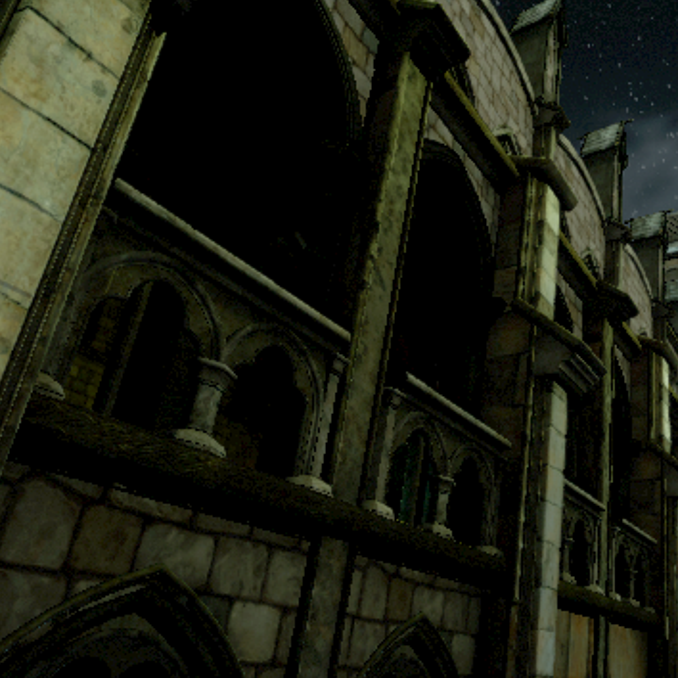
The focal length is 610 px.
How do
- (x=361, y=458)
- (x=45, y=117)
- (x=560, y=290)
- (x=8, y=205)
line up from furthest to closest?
(x=560, y=290) > (x=361, y=458) > (x=45, y=117) > (x=8, y=205)

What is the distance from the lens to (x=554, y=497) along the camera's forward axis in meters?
6.72

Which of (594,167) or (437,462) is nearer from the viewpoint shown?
(437,462)

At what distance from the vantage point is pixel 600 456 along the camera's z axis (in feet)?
30.8

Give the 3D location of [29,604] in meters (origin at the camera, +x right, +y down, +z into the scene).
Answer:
(-1.53, 1.33, 3.10)

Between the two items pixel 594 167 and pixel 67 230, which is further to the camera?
pixel 594 167

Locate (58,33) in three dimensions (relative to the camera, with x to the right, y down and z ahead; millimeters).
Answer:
(-1318, -1438, 3209)

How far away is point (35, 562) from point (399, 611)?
3141 millimetres

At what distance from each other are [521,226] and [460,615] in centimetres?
505

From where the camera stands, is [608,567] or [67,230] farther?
[608,567]

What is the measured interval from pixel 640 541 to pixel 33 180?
10.8 metres

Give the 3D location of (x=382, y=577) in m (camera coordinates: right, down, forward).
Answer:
(0.38, 2.06, 5.07)

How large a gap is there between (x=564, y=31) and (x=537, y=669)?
1951 centimetres

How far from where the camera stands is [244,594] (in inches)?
158

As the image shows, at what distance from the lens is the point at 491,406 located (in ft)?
24.2

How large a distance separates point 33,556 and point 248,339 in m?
1.88

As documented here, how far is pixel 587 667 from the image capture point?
314 inches

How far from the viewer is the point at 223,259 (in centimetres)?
415

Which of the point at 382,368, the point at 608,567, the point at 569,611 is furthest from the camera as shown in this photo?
the point at 608,567

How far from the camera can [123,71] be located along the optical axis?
353 centimetres

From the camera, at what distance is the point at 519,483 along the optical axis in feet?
21.7

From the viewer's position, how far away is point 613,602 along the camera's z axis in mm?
8618

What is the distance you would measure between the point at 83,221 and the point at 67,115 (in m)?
0.49
